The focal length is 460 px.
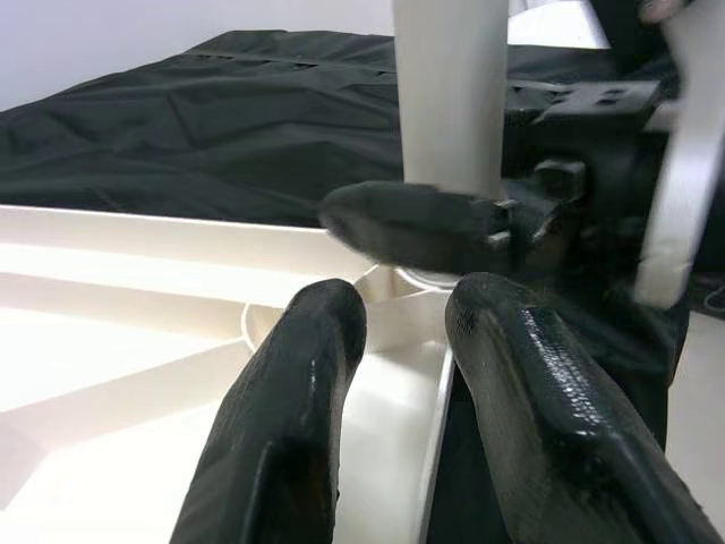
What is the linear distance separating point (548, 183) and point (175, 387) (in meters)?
0.148

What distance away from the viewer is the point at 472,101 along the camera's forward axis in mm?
150

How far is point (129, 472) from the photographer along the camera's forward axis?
161 millimetres

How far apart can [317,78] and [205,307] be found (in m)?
0.316

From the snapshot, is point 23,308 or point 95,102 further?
point 95,102

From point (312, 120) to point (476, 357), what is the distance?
331 mm

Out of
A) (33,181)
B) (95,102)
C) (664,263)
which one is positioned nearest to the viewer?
(664,263)

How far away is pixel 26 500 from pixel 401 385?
0.134 meters

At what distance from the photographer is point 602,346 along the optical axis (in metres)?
0.194

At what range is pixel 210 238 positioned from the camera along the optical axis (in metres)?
0.232

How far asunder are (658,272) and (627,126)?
4.0 cm

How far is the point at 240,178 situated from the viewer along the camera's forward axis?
0.311 meters

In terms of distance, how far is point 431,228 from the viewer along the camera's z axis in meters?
0.122

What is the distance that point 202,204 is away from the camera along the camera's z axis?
292 mm

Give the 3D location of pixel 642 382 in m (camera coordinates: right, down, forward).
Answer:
(0.108, 0.044, 0.182)

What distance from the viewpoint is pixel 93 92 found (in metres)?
0.452

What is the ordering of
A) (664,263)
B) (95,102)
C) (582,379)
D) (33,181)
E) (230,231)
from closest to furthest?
1. (582,379)
2. (664,263)
3. (230,231)
4. (33,181)
5. (95,102)

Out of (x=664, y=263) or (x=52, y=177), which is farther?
(x=52, y=177)

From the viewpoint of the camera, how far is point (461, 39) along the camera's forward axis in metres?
0.143

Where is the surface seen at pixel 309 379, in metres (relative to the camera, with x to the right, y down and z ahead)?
(-0.008, 0.015, 0.063)

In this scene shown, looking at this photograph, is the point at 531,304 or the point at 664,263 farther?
the point at 664,263

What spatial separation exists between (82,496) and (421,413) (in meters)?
0.119

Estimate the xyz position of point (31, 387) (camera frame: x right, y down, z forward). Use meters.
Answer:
(-0.143, 0.050, 0.197)
